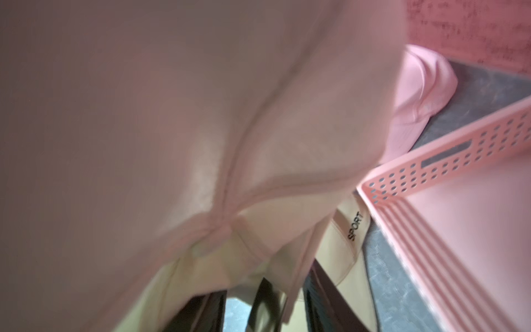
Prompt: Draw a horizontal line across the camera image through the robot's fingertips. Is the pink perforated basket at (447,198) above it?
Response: Yes.

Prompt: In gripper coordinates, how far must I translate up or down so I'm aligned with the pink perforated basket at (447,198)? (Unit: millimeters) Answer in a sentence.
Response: The gripper should go 82 mm down.

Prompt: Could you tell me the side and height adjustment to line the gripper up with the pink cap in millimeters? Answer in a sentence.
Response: Move 295 mm right and 51 mm up.

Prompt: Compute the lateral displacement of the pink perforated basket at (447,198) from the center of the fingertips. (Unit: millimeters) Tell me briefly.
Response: About 275 mm right, I think.

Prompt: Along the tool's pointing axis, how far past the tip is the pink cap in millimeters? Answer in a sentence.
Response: It's 297 mm.

